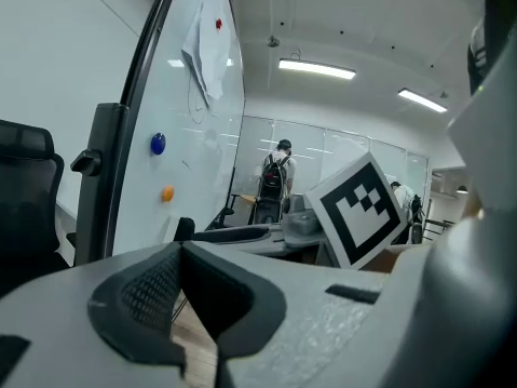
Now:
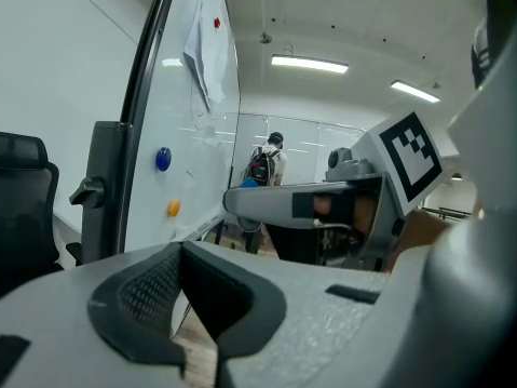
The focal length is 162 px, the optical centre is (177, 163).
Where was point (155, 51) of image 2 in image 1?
[154, 45]
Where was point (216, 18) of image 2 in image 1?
[218, 20]
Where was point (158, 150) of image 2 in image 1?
[153, 135]
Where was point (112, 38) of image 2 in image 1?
[121, 36]
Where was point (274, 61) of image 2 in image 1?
[282, 64]
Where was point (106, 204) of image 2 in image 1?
[101, 177]
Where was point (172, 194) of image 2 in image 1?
[166, 179]
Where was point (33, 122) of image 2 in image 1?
[40, 113]
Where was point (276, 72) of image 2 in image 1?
[283, 76]
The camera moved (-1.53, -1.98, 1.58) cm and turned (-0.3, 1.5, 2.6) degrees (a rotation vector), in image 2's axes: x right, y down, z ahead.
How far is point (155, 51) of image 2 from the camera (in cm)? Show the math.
Same point in image 1: (154, 45)
Lens distortion: too large to triangulate
Depth ~ 14.8 cm
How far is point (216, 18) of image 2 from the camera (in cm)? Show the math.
Same point in image 1: (218, 20)
Lens distortion: too large to triangulate
Depth ~ 32.3 cm
